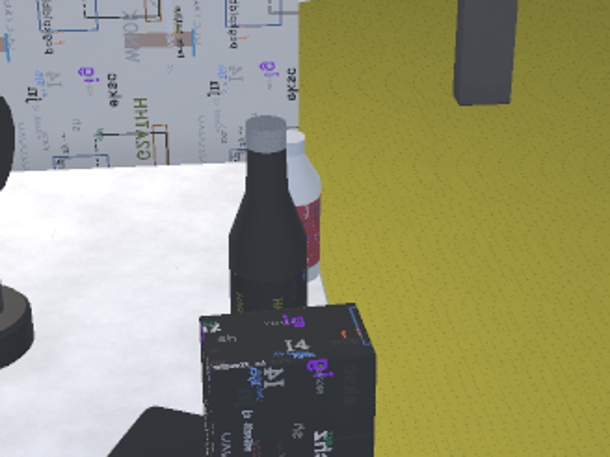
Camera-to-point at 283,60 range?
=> About 146.0cm.
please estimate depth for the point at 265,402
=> About 82.3cm.
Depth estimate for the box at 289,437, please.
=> About 83.8cm.
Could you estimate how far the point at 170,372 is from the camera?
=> About 110.3cm.
